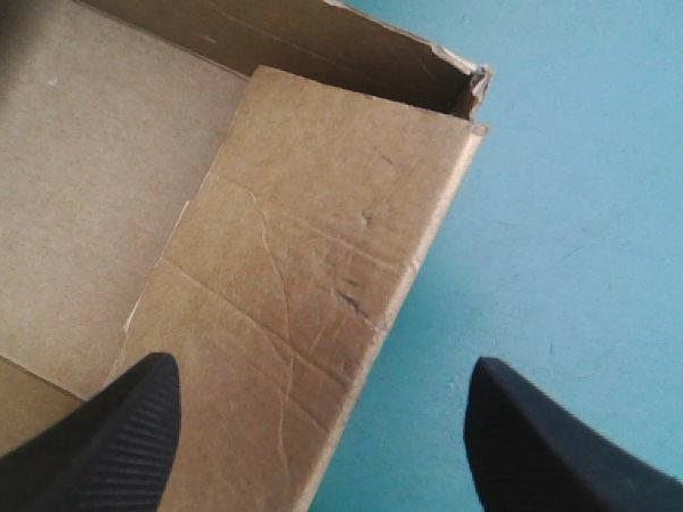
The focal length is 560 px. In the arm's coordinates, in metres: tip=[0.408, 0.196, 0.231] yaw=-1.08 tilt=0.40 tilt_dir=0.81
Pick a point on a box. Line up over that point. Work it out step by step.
Box: pixel (322, 122)
Going straight down, the gripper lands at: (339, 360)
Error right in the picture ≈ -0.010 m
Error up in the picture ≈ 0.077 m
Picture right, in the arm's axes = (cos(yaw), sin(yaw)) = (cos(-1.08), sin(-1.08)) = (0.471, -0.882)
Picture up, in the arm's axes = (-sin(yaw), cos(yaw)) = (0.882, 0.471)
Move = error right · picture right + error up · picture up = -0.010 · (0.471, -0.882) + 0.077 · (0.882, 0.471) = (0.063, 0.045) m
Goal = tip + move = (0.408, 0.196) + (0.063, 0.045) = (0.471, 0.241) m
Distance to move = √(0.063² + 0.045²) = 0.077 m
Lined up before moving (within 0.02 m)? 0.077 ≥ 0.02, so no
